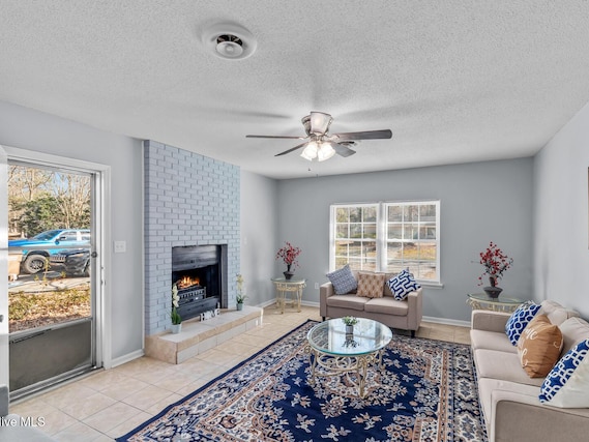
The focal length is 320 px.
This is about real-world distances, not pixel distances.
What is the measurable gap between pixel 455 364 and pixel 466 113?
100 inches

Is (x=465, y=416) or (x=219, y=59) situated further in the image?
(x=465, y=416)

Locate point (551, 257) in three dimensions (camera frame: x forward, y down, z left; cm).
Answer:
(375, 41, -286)

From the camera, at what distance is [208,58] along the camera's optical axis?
1937mm

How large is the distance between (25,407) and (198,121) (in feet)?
9.25

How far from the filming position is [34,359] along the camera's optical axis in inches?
127

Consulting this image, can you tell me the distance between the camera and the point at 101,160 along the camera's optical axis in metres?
3.31

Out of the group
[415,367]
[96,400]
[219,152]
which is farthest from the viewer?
[219,152]

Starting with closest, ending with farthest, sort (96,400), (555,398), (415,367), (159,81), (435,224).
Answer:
(555,398), (159,81), (96,400), (415,367), (435,224)

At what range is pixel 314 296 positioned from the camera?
245 inches

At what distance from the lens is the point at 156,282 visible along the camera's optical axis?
3.79m

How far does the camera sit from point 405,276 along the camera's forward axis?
470 centimetres

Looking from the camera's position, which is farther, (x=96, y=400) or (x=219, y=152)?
(x=219, y=152)

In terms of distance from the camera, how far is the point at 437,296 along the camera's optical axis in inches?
204

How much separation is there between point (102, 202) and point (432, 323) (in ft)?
15.9

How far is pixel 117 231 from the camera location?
346cm

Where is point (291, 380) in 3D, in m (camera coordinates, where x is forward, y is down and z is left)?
(3.08, 1.52, 0.03)

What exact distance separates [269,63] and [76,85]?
144 cm

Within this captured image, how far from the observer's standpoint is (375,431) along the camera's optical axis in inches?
92.1

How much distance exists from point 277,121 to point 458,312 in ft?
13.3

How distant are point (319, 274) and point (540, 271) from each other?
3.30 metres

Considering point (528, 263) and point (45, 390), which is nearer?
point (45, 390)

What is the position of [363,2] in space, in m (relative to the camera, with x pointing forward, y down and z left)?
(1.48, -0.99, -0.31)
